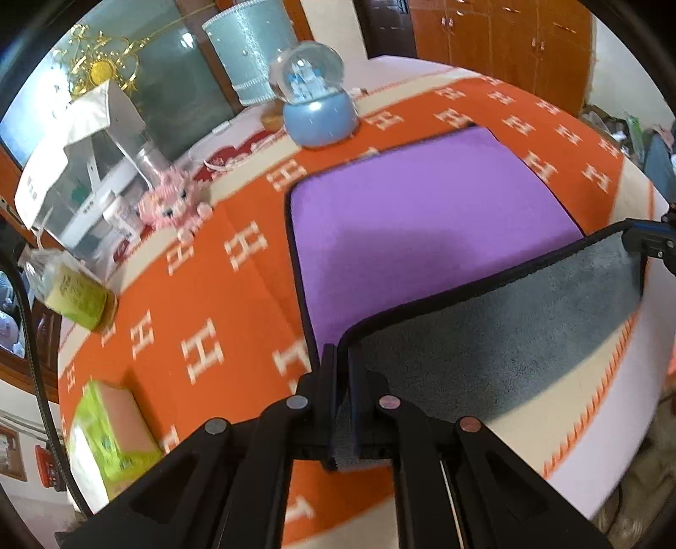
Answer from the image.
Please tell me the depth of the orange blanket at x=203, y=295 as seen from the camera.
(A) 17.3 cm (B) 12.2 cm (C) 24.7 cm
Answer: (C)
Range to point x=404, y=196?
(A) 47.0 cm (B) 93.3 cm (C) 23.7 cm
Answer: (C)
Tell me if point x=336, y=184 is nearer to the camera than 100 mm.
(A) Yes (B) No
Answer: (B)
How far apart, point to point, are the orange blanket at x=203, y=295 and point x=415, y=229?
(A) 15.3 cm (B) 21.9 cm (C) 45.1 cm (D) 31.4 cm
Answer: (B)
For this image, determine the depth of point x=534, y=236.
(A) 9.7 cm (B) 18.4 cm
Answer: (B)
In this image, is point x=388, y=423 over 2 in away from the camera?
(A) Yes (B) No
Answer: (A)
